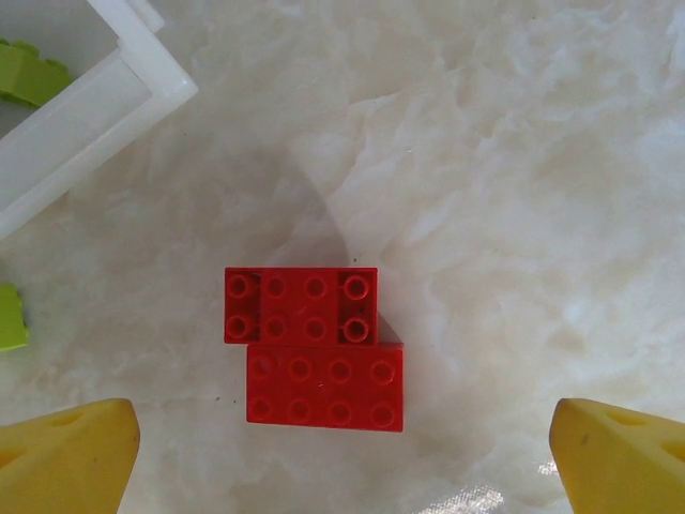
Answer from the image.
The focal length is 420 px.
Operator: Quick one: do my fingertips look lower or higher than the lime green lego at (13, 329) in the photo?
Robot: lower
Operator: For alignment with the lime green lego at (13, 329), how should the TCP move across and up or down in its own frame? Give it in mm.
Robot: 160 millimetres left, 45 millimetres down
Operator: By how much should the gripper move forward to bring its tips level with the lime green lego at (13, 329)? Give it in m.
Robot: 0.100 metres
